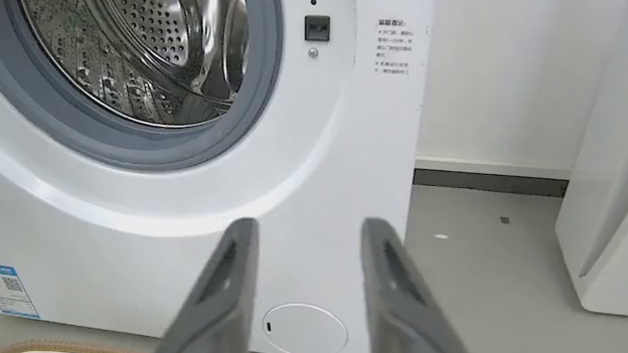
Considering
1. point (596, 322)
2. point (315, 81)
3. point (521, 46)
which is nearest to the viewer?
point (315, 81)

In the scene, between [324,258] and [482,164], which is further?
[482,164]

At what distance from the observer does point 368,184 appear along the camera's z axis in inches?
19.63

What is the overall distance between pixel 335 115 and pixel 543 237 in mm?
640

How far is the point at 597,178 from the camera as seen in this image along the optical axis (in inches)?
29.35

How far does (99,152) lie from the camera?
563mm

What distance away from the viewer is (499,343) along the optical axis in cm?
73.5

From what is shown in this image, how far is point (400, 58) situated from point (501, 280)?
561 mm

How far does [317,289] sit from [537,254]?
0.50 meters

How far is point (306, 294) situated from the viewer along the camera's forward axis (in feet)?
1.97

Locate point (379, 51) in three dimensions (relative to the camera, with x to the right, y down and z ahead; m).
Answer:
(0.055, -0.105, 0.425)

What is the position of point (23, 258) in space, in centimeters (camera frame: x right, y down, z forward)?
(-39.9, 11.3, 65.9)

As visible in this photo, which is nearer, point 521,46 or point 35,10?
point 35,10

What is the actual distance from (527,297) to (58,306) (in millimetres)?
734

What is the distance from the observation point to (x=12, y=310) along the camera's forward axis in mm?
731

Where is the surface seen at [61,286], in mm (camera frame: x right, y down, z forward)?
(-356, 154, 677)

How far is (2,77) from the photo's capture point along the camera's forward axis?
1.745 feet

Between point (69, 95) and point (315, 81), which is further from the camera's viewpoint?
point (69, 95)

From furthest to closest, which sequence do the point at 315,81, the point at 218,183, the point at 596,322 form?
the point at 596,322
the point at 218,183
the point at 315,81

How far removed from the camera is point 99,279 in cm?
65.2

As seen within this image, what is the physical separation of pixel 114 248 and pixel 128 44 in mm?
383

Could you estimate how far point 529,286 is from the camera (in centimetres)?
83.2

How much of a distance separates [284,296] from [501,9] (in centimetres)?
62.5
